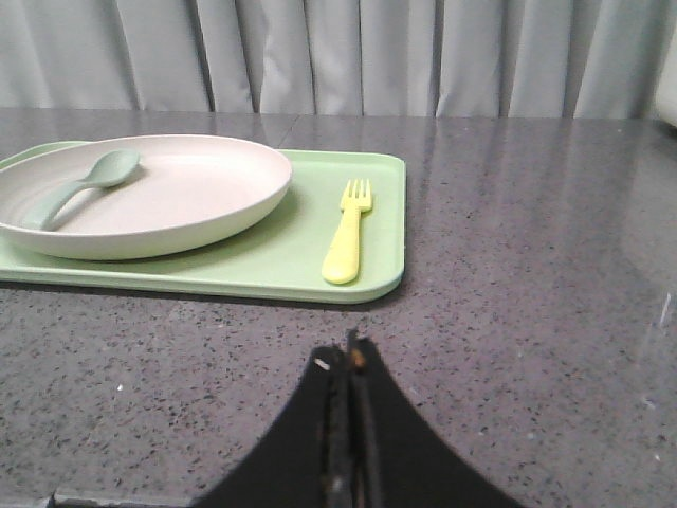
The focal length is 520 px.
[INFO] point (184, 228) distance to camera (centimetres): 31.6
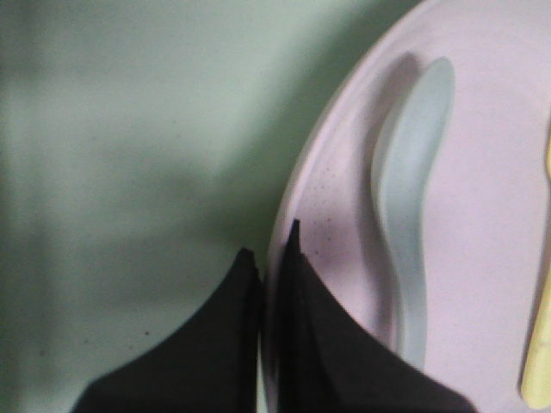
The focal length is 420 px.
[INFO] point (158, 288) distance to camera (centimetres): 13.2
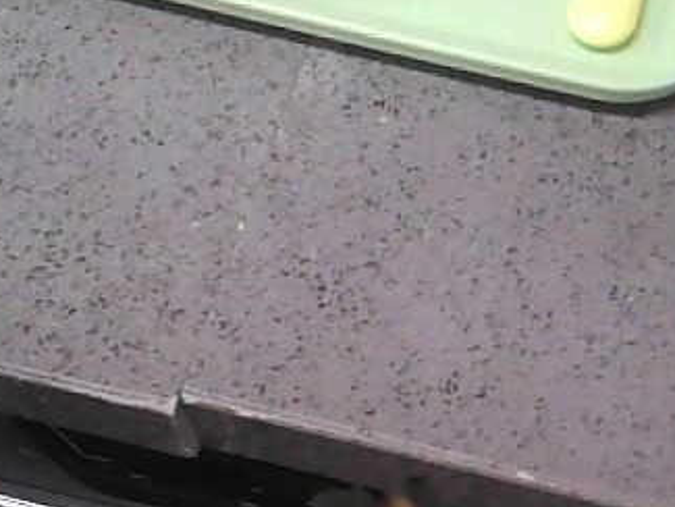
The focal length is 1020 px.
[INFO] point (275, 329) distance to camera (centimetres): 29.1
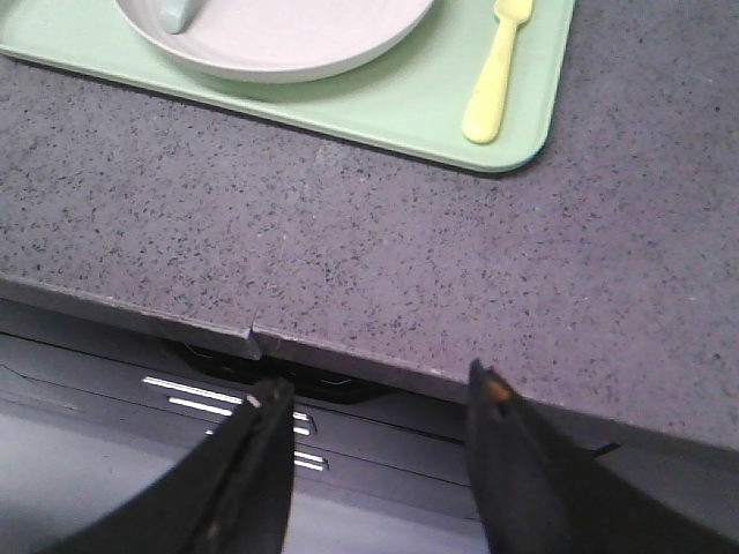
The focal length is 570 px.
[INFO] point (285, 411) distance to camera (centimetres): 10.6
